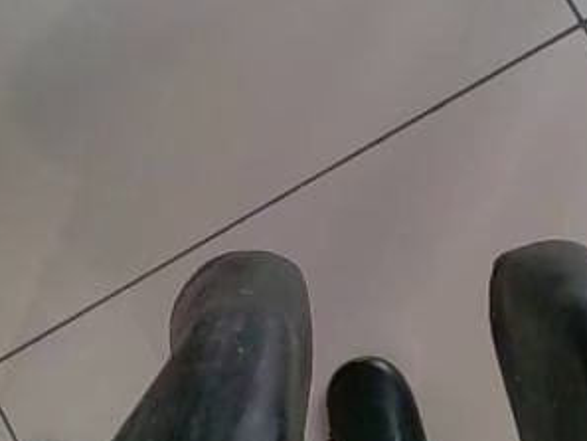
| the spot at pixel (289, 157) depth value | 63.9 cm. |
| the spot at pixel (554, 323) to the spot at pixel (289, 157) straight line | 56.6 cm. |
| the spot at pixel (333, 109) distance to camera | 63.0 cm. |
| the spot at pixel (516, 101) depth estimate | 61.0 cm. |
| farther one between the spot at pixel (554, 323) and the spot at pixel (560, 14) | The spot at pixel (560, 14). |
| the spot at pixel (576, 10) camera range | 59.9 cm. |
